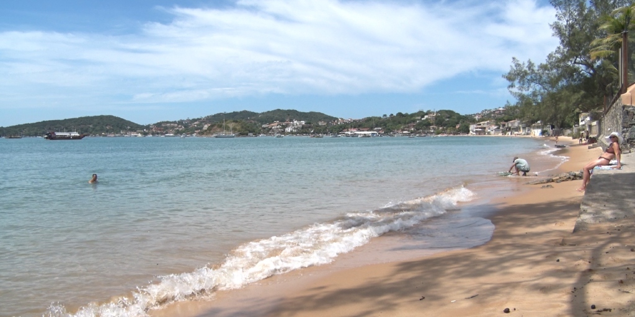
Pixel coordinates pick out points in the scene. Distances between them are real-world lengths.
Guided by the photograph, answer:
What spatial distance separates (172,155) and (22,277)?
48787 mm

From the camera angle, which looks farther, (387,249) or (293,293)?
(387,249)

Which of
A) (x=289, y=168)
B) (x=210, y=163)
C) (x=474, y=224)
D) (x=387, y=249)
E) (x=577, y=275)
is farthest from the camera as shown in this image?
(x=210, y=163)

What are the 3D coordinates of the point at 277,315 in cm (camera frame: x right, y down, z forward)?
(-46, 182, 530)

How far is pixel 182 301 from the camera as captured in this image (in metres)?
6.00

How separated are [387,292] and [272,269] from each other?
210 centimetres

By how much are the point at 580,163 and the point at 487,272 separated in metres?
21.5

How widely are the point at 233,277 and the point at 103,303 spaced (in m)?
1.73

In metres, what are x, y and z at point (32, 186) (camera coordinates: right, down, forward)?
(-13.52, 1.31, 21.80)

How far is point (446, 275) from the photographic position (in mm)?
5961

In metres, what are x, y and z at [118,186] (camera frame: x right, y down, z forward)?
(-9.12, 1.29, 21.08)

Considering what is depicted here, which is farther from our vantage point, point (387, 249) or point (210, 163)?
point (210, 163)

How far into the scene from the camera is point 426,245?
27.1 feet

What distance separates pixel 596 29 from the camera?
3956 cm

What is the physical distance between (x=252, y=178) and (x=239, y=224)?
13.2 m

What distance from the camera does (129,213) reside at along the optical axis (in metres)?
13.1

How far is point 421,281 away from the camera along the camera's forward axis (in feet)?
19.3

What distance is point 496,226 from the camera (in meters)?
9.36

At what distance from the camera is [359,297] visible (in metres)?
5.60

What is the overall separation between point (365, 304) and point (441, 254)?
250cm

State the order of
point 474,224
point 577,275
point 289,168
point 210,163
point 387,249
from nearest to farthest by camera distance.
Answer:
1. point 577,275
2. point 387,249
3. point 474,224
4. point 289,168
5. point 210,163

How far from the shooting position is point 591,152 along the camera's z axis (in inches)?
1217

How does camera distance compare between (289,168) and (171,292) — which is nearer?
(171,292)
